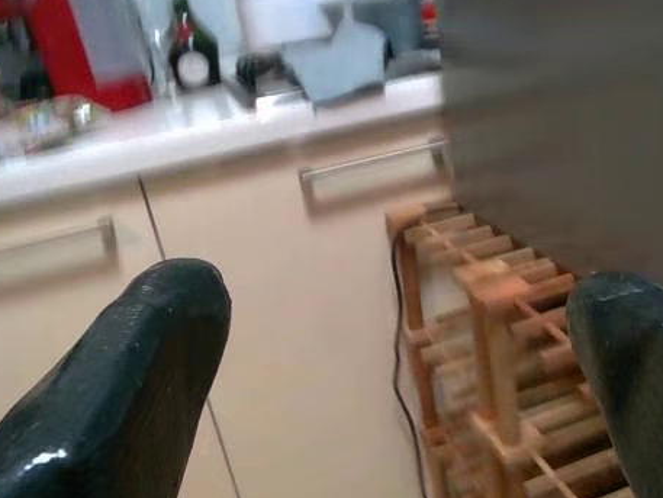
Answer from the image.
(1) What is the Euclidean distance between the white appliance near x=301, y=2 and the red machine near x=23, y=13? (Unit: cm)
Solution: Roughly 42.7 centimeters.
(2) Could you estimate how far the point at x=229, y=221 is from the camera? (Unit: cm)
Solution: Roughly 74.4 centimeters.
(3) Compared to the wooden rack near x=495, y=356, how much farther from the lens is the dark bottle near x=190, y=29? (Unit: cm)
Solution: Roughly 49.5 centimeters.
